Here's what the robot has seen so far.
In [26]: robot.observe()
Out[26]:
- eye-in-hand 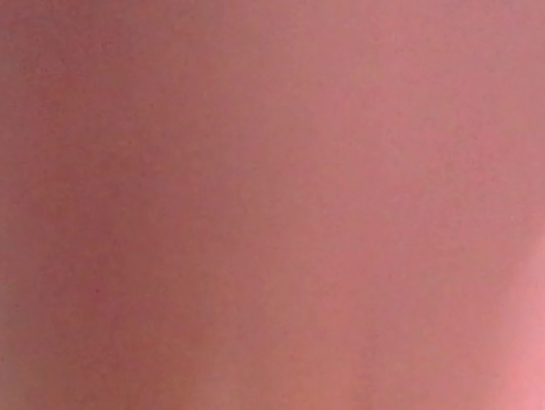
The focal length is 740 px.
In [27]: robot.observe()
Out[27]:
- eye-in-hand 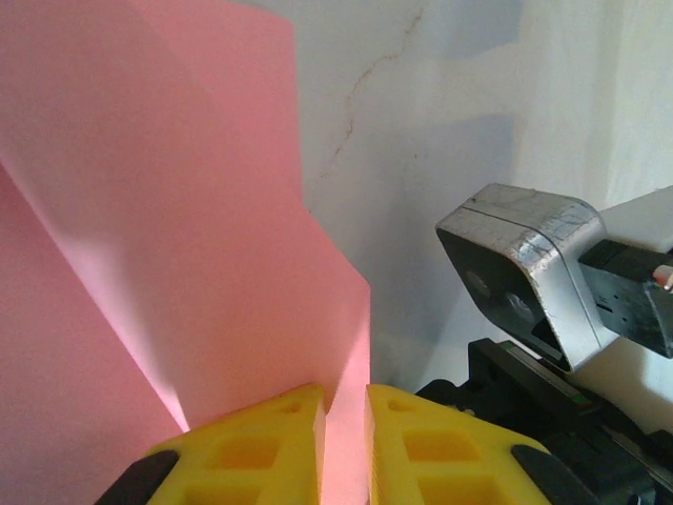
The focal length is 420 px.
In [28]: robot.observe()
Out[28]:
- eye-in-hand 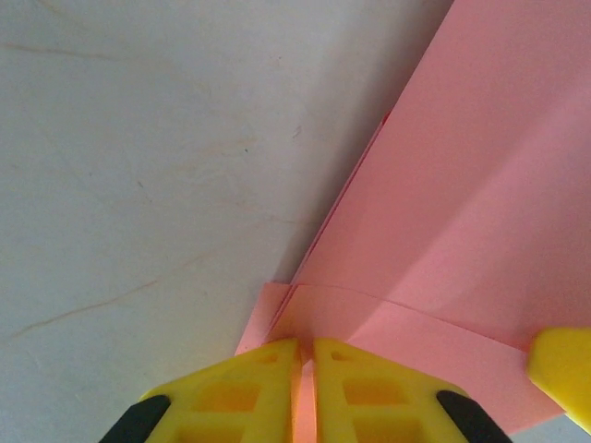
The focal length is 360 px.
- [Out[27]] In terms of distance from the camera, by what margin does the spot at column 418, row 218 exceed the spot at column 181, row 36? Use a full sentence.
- Along the optical axis, the spot at column 418, row 218 is offset behind the spot at column 181, row 36 by 8.7 centimetres.
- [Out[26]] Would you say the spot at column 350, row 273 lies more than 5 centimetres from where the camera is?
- Yep
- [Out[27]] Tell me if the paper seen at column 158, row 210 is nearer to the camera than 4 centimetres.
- Nope
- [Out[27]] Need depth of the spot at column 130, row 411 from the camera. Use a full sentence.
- The camera sees the spot at column 130, row 411 at a depth of 8.0 centimetres.
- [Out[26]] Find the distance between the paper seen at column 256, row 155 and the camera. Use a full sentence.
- As far as I can tell, the paper seen at column 256, row 155 is 6.8 centimetres from the camera.
